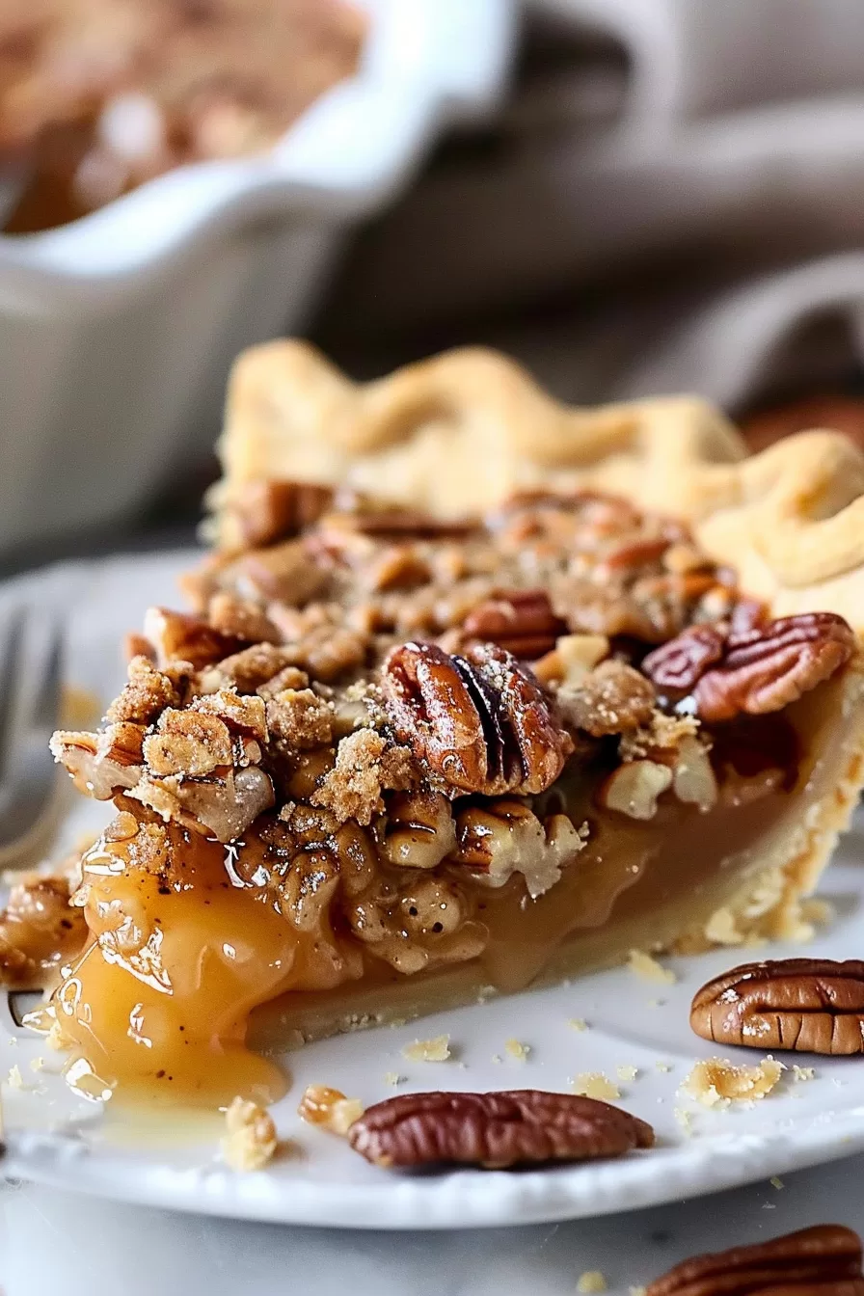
> Let me know the depth of the spot at (416,1016). Reply in plain English.
It's about 27.1 centimeters away.
> The pecan half at (494,1130) is how far from the camera? Reply in plain English.
The depth is 23.8 centimeters.
> Depth check: is the spot at (3,475) in front of the pecan crumb scattered at (731,1081) from the camera's point of view?
no
> What's the length of the vector from the pecan crumb scattered at (731,1081) to the pecan half at (494,1130)? Reply in plain English.
roughly 3.1 centimeters
> Camera distance of the spot at (350,559)? Reply in plain English.
Looks like 31.9 centimeters.
> Estimate how far the spot at (416,1016) lies from the spot at (350,559) in the physical scene. Reply in plain English.
Somewhere around 7.4 centimeters.
> i need the depth for the spot at (584,1042)
Reply in plain English.
Its depth is about 26.5 centimeters.
> What's the 3D distance the spot at (584,1042) to the spot at (3,475)? Reply in plain English.
roughly 16.3 centimeters
